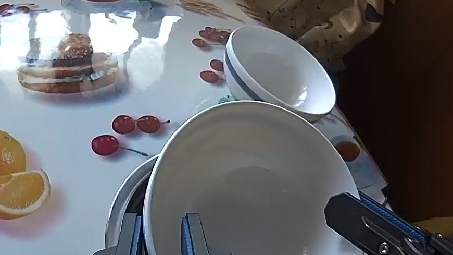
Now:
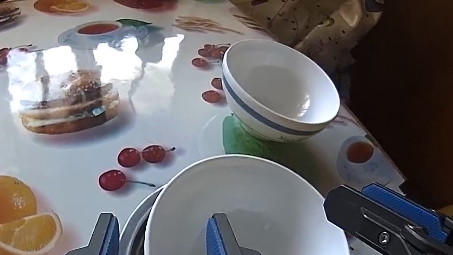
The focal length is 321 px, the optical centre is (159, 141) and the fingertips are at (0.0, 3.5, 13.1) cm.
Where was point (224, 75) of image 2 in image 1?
[228, 56]
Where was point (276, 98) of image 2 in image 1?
[275, 85]
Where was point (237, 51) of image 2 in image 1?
[241, 35]
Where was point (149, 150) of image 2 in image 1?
[144, 120]
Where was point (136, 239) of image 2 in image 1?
[129, 205]
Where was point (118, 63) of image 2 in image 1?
[111, 35]
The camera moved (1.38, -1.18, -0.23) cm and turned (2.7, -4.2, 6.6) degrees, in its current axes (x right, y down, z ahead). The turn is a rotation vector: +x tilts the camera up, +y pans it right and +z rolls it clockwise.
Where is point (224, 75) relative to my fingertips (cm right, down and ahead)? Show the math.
In image 1: (228, 56)
Lens distortion: small
Corrected for the turn = (228, 56) rotated by (-2.7, 4.2, -6.6) degrees = (243, 62)
Shift in x = 243 - 224 = 19 px
Pixels from centre = 243 - 159 = 84 px
Depth = (focal length * move right - pixels from centre * move ahead) / shift = (321 * 1.38 - 84 * (-0.23)) / 19 = (442.98 - (-19.32)) / 19 = 462.3 / 19 = 24.3 cm
Right of the camera ~ 5.1 cm
Down from the camera ~ -5.1 cm
From the fingertips = (right, down, depth) - fingertips = (5.1, -5.1, 24.3) - (0.0, 3.5, 13.1) = (5.1, -8.6, 11.2) cm
Between the fingers? no
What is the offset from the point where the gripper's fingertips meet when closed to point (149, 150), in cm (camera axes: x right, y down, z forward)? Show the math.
In image 1: (144, 120)
Lens distortion: small
Corrected for the turn = (144, 120) rotated by (-2.7, 4.2, -6.6) degrees = (166, 136)
Shift in x = 166 - 149 = 17 px
Pixels from centre = 166 - 159 = 7 px
Depth = (focal length * move right - pixels from centre * move ahead) / shift = (321 * 1.38 - 7 * (-0.23)) / 17 = (442.98 - (-1.61)) / 17 = 444.59 / 17 = 26.2 cm
Right of the camera = (x - centre x) * depth / focal length = (149 - 159) * 26.2 / 321 = -0.8 cm
Down from the camera = (y - centre y) * depth / focal length = (150 - 141) * 26.2 / 321 = 0.7 cm
From the fingertips = (right, down, depth) - fingertips = (-0.8, 0.7, 26.2) - (0.0, 3.5, 13.1) = (-0.8, -2.8, 13.1) cm
Between the fingers? no
